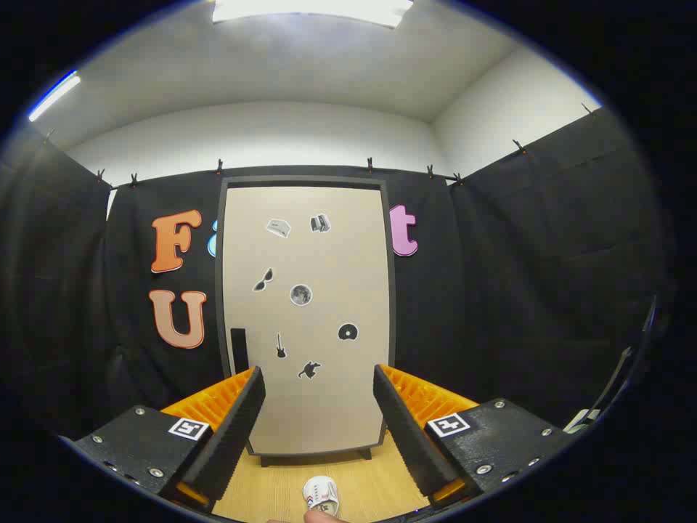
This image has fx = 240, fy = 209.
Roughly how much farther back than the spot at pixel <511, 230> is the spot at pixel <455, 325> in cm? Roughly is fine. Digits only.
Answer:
17
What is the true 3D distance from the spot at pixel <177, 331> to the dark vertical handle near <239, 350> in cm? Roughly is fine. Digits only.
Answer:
66
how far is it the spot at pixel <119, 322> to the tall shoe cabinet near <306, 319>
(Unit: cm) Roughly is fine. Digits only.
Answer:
100
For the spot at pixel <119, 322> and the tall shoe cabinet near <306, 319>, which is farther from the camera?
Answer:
spot at pixel <119, 322>
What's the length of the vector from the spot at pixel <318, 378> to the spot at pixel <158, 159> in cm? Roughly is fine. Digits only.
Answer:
154
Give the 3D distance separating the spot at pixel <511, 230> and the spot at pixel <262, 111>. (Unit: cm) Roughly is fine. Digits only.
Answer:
169
